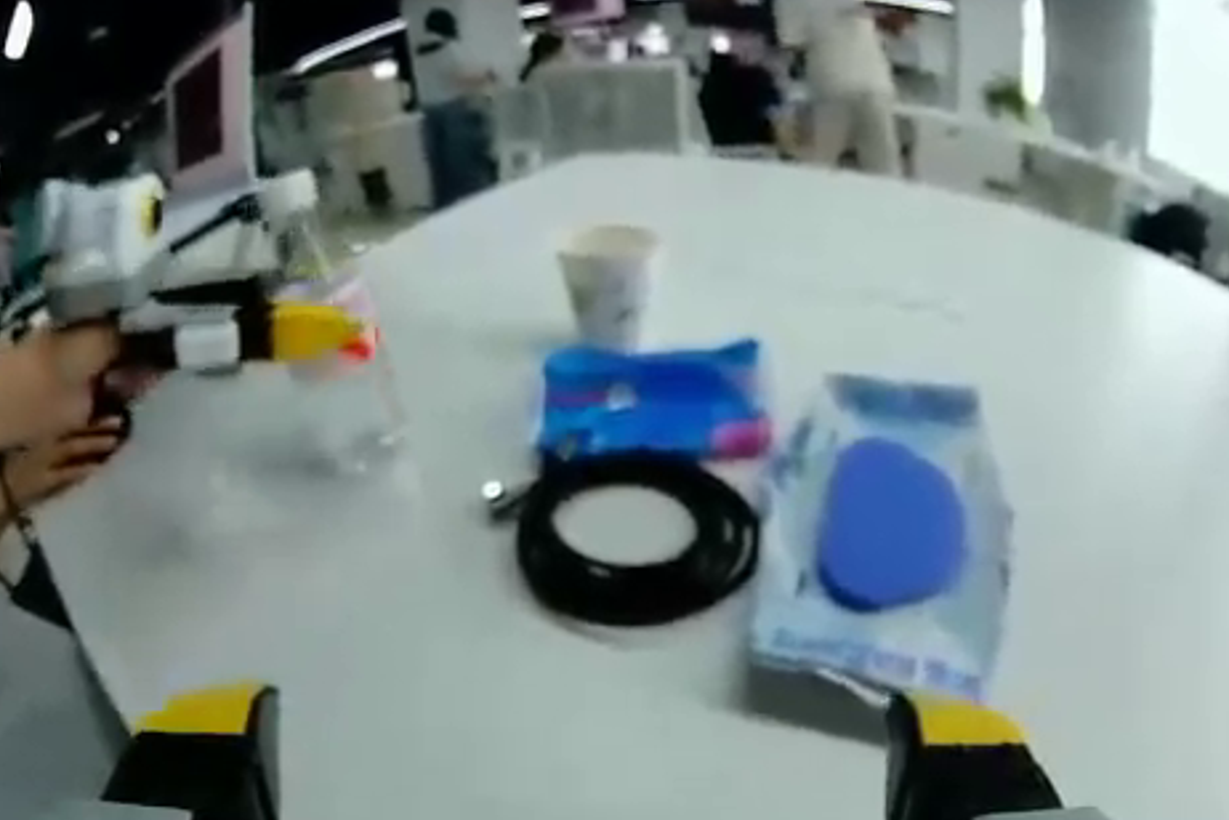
Measure longest side of the blue packet. Use cm. Return JSON.
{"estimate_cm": 12.9}
The paper cup or the bottle: which one is nearer the camera? Return JSON.
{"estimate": "bottle"}
How far does the paper cup at (607, 283) sit from the blue packet at (653, 398), in cm? Return JSON.
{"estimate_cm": 8.6}
